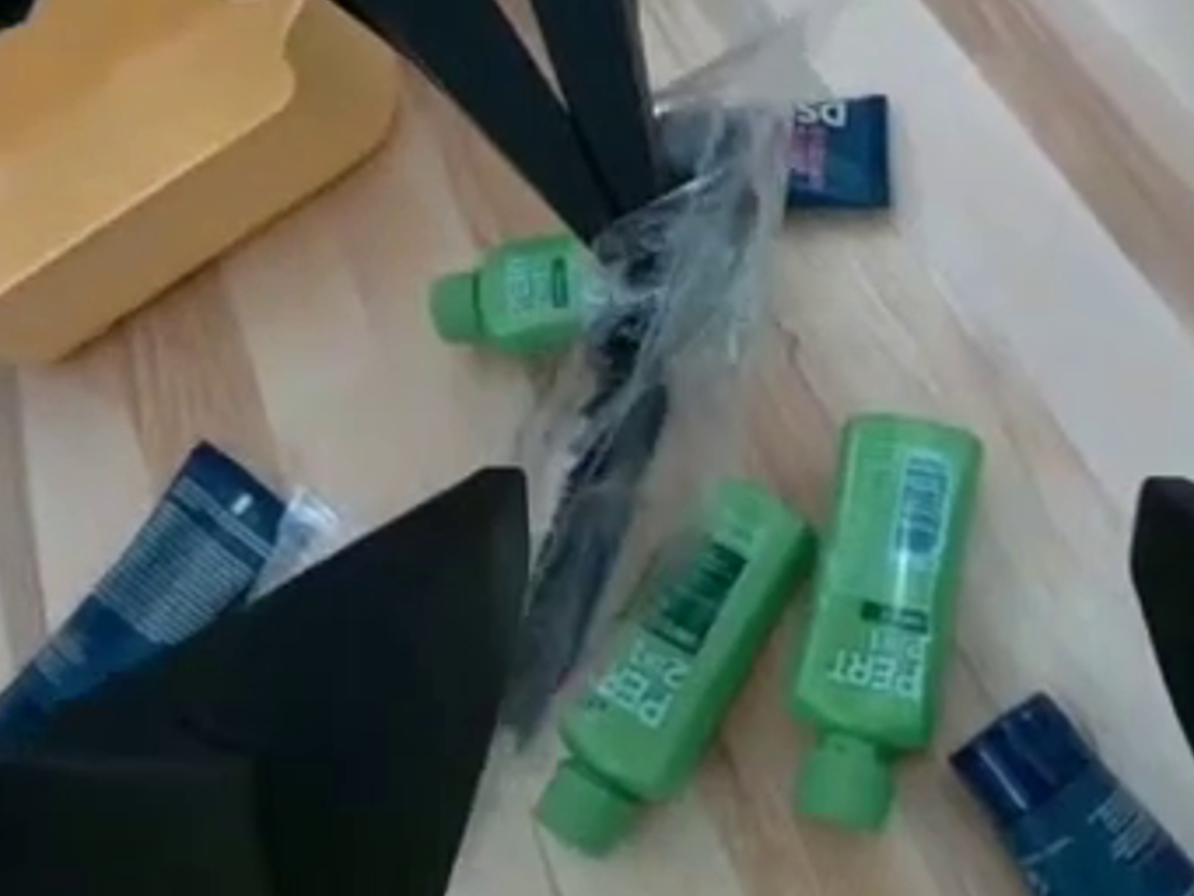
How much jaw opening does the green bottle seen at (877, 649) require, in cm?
3.4 cm

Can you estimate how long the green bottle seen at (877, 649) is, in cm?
9.9 cm

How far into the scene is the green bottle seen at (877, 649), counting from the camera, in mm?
276 mm

